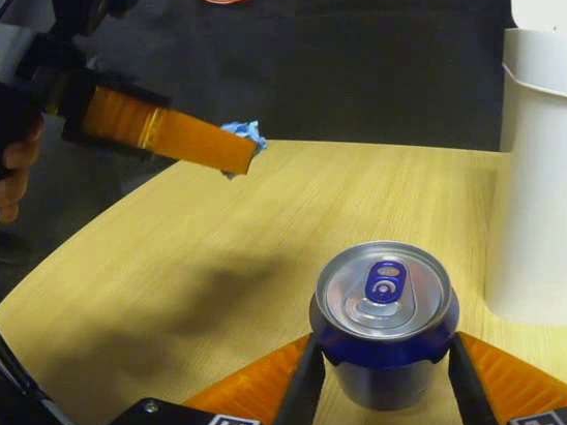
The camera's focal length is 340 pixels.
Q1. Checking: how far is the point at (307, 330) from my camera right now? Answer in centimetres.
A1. 28.7

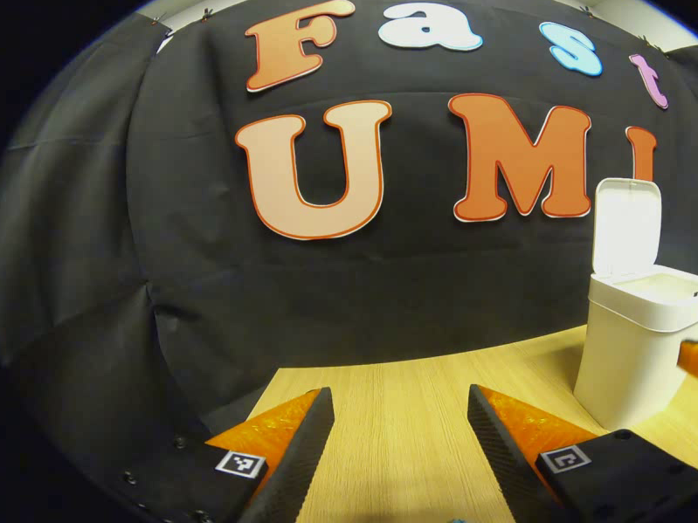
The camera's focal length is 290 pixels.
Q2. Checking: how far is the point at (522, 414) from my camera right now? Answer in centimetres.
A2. 9.0

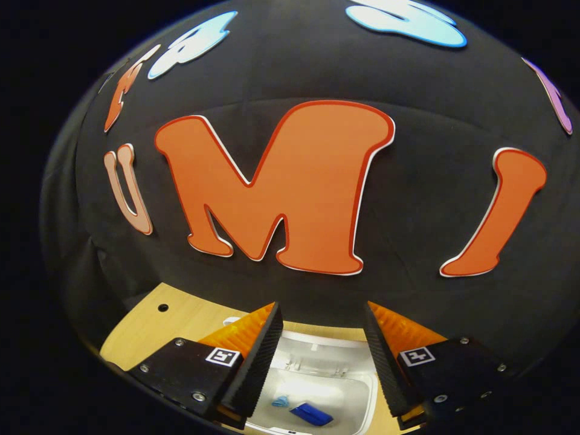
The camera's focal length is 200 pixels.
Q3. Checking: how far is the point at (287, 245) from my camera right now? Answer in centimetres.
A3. 28.9

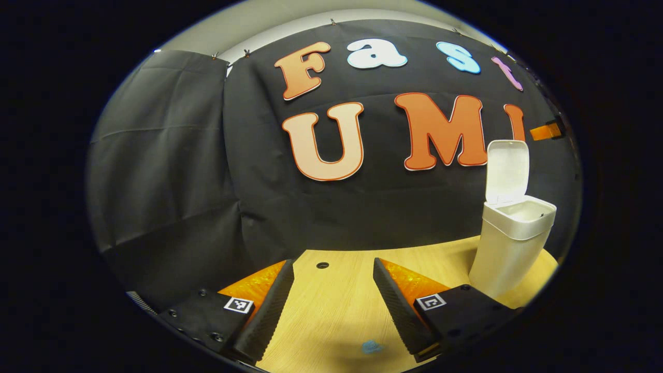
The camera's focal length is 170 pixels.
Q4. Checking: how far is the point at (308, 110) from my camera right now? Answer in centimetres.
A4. 60.4

